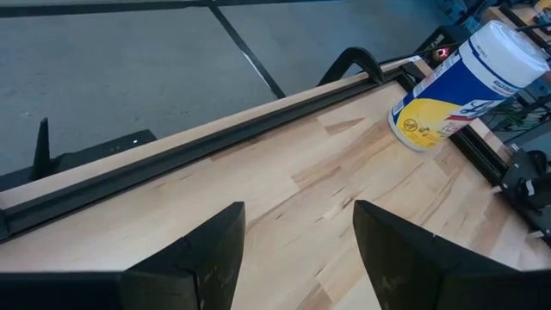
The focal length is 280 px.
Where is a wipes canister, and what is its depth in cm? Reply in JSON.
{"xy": [496, 63], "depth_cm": 38.1}
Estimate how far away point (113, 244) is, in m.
0.260
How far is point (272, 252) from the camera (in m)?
0.317
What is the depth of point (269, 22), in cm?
213.7
